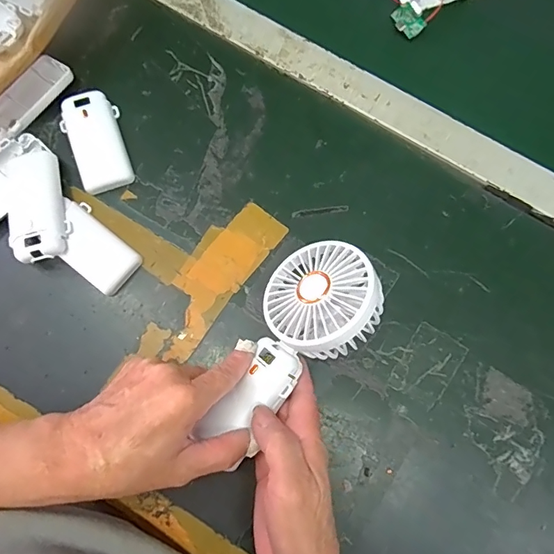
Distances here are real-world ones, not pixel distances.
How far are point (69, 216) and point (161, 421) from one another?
0.207m

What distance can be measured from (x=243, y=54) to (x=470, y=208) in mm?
259

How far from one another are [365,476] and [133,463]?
0.613ft

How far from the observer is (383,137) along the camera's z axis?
41.1 centimetres

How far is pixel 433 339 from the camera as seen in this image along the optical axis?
0.378 metres

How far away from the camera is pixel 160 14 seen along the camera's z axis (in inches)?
17.02

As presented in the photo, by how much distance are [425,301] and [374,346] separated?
2.41 inches

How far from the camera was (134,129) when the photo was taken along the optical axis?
41.1cm

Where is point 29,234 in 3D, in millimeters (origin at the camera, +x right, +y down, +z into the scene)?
(-200, -35, 360)

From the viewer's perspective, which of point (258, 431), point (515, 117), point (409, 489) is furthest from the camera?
point (515, 117)

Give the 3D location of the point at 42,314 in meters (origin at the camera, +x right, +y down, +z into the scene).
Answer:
(-0.197, 0.031, 0.373)

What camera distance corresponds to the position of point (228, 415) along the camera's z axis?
0.317 meters

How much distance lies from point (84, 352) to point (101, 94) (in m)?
0.234

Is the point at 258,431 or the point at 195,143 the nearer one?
the point at 258,431

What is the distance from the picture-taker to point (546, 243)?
1.295ft

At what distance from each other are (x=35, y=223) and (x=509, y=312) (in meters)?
0.404

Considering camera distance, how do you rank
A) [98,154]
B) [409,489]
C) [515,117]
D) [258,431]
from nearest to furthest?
[258,431]
[409,489]
[98,154]
[515,117]

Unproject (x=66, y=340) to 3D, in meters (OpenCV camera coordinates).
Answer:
(-0.176, 0.053, 0.370)

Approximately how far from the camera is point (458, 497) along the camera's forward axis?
1.150ft

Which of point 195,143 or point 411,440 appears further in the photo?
point 195,143

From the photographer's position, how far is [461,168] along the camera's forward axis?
40.8 cm

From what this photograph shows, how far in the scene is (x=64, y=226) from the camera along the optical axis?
0.371 meters

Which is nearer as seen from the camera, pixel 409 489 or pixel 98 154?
pixel 409 489
